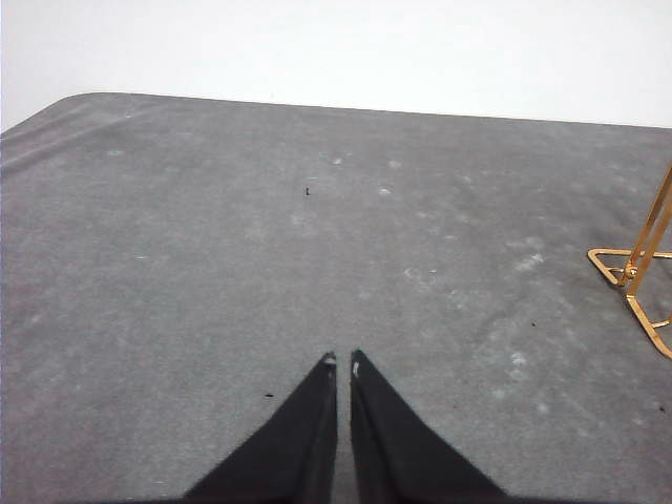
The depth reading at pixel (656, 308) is 34.8 centimetres.
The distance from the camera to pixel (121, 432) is 23.5 centimetres.
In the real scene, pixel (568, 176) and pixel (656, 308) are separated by 23.0 centimetres, point to point.
